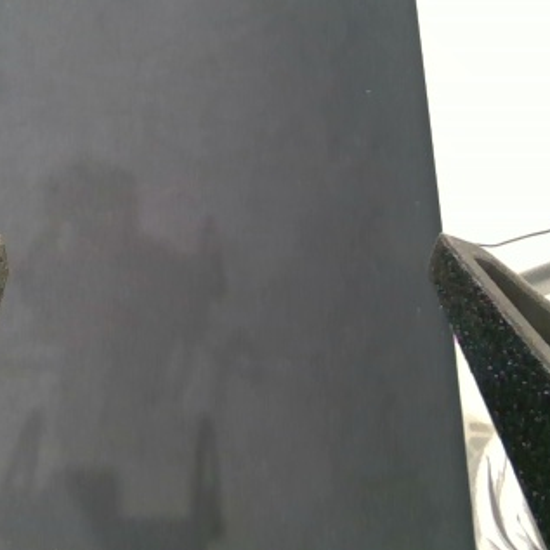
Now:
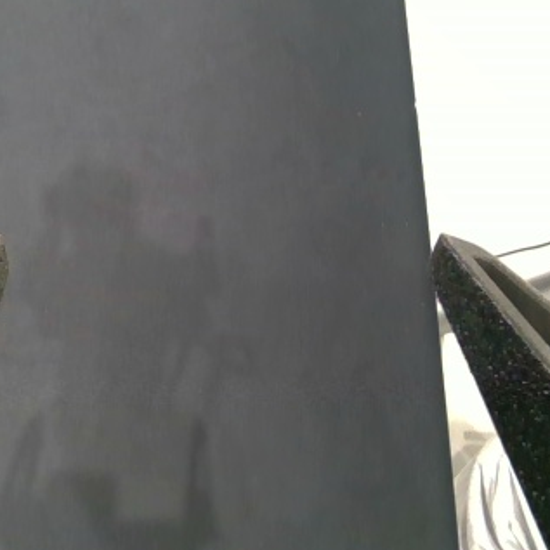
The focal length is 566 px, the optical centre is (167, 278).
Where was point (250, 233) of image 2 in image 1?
[257, 212]
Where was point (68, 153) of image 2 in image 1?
[69, 130]
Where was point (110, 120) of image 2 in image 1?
[111, 96]
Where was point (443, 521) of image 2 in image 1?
[457, 507]
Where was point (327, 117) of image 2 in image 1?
[334, 93]
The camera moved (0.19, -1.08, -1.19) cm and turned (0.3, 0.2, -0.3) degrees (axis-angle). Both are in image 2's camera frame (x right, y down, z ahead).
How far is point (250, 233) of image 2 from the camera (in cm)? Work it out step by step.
Same point in image 1: (257, 212)
Lens distortion: small
With the camera's turn undone = (257, 212) rotated by (-0.3, -0.2, 0.3) degrees = (255, 216)
Disparity in y = 216 - 233 = -17 px
Pixels from centre = 216 - 278 = -62 px
Depth = (focal length · move down - pixels from centre · move ahead) / disparity = (566 · (-1.08) - (-62) · (-1.19)) / (-17) = (-611.28 - 73.78) / (-17) = -685.06 / (-17) = 40.3 cm
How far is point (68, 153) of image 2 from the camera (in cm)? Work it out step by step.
Same point in image 1: (69, 130)
Lens distortion: small
With the camera's turn undone = (69, 130) rotated by (-0.3, -0.2, 0.3) degrees = (68, 133)
Disparity in y = 133 - 153 = -20 px
Pixels from centre = 133 - 278 = -145 px
Depth = (focal length · move down - pixels from centre · move ahead) / disparity = (566 · (-1.08) - (-145) · (-1.19)) / (-20) = (-611.28 - 172.55) / (-20) = -783.83 / (-20) = 39.2 cm
